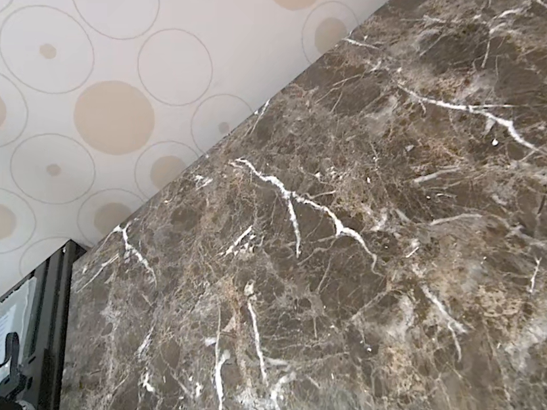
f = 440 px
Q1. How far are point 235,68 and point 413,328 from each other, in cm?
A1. 51.2cm

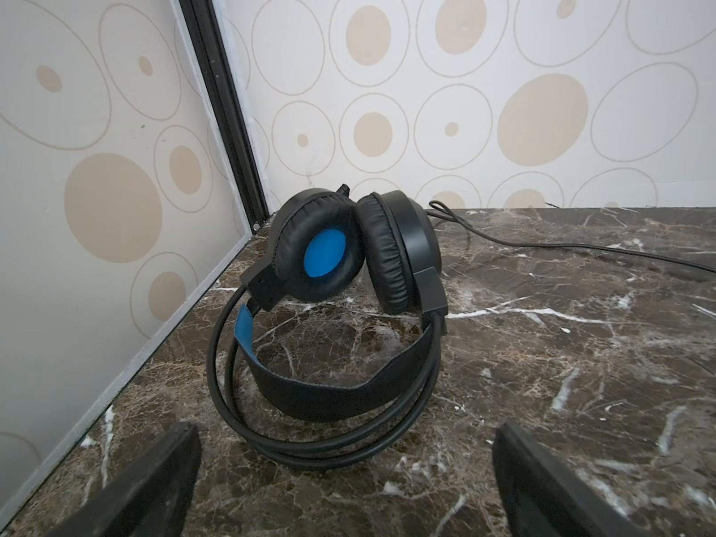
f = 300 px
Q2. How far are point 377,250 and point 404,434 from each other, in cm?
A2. 12.1cm

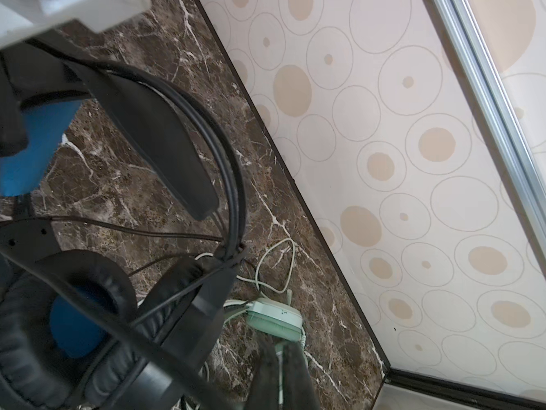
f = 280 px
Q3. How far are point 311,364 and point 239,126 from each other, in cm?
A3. 51.6cm

